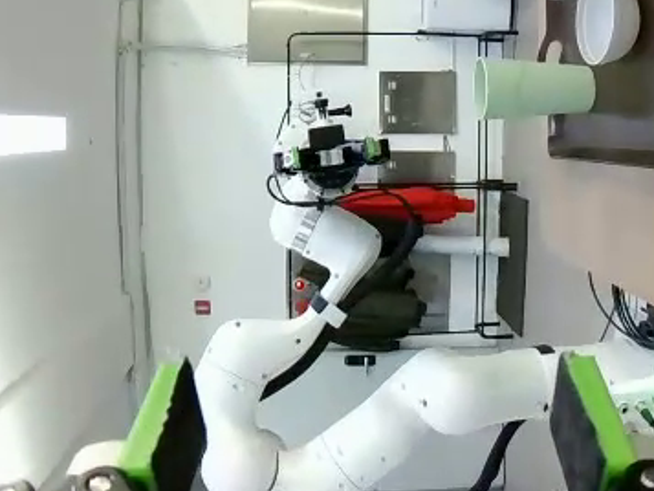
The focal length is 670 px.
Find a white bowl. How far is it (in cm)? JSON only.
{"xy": [605, 10], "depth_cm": 75.5}
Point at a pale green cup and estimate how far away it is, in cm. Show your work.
Position in the image: (512, 90)
Opposite edges: (534, 63), (534, 114)
Size in pixels = 114 - 63 = 51 px
Physical size ≈ 6.9 cm
Depth = focal length × physical size / size in pixels = 670 × 6.9 / 51 = 90.6 cm
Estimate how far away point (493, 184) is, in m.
4.303
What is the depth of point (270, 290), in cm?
426.3
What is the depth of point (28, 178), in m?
2.594
